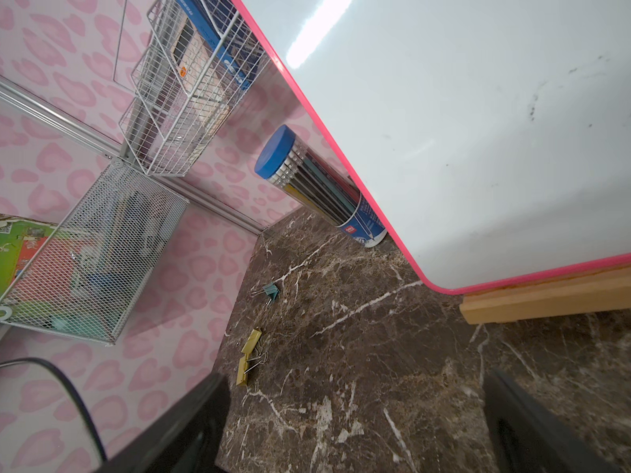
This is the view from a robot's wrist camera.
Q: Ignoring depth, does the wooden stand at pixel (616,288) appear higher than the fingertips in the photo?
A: Yes.
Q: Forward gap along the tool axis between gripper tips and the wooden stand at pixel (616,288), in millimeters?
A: 66 mm.
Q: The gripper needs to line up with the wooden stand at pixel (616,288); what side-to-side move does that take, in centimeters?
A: 15.6 cm to the right.
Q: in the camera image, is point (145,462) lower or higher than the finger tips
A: Lower.
